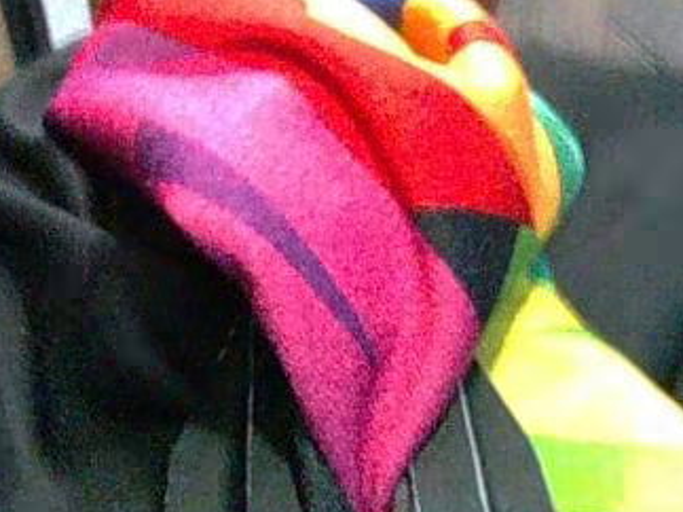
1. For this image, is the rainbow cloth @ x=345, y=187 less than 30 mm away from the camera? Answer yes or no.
no
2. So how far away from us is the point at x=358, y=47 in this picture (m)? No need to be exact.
approximately 0.08 m
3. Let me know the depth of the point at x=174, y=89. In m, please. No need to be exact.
approximately 0.09 m
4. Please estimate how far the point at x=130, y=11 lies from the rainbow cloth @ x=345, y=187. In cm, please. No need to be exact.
approximately 3 cm
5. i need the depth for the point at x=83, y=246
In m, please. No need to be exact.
approximately 0.11 m
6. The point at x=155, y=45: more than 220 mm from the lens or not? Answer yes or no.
no
